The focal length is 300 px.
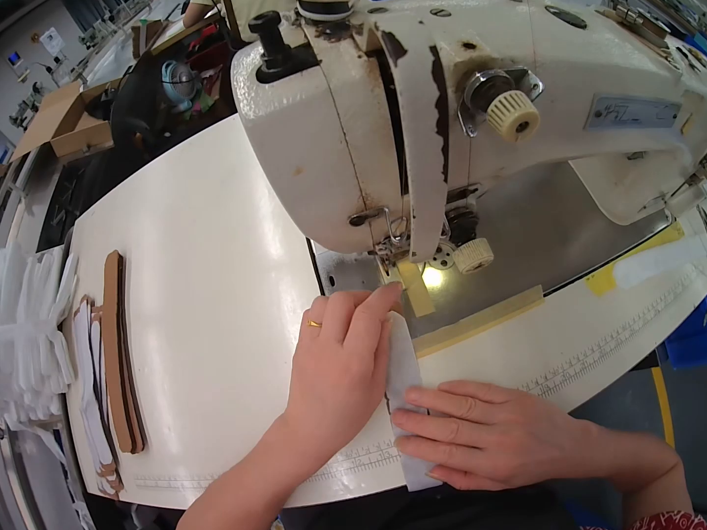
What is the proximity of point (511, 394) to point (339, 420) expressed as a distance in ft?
0.45

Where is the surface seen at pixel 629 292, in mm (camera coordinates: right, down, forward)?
(299, 28, 225)

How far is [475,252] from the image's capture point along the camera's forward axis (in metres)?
0.14

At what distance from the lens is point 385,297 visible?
21.8cm

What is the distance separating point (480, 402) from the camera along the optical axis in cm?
20.0

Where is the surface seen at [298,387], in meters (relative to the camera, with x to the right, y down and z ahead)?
(-0.042, 0.091, 0.211)

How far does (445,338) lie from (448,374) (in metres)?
0.03

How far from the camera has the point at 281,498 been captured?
0.633 ft

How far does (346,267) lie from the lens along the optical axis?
0.29 metres

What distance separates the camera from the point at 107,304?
0.33m

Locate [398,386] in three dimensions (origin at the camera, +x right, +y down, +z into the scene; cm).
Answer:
(3.8, 10.3, 24.2)

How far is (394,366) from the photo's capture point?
249 mm

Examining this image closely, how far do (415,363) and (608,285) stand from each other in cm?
22.2

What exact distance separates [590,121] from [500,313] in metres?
0.19

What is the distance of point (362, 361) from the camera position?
193 millimetres

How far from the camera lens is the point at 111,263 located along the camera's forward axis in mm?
352
